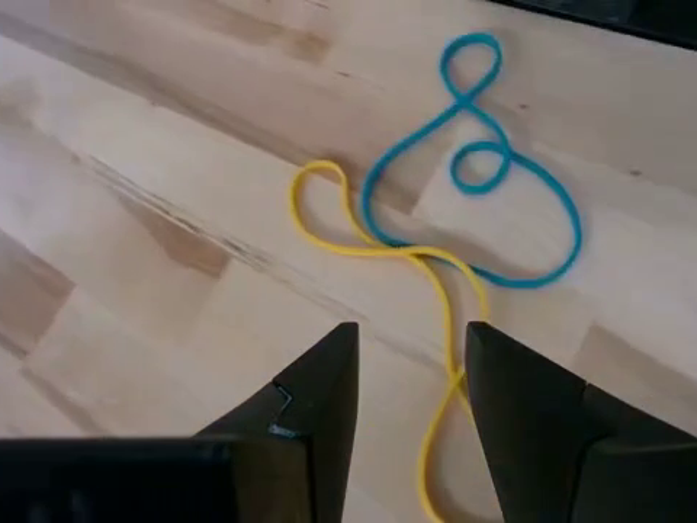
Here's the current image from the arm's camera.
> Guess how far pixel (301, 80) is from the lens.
That's 7.9 inches.
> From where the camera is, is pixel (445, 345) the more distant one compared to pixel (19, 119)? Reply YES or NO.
NO.
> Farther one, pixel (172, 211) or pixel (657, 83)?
Pixel (172, 211) is further away.
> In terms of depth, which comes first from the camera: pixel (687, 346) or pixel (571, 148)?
Pixel (687, 346), I think.
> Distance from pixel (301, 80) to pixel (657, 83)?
My estimate is 5.3 inches.
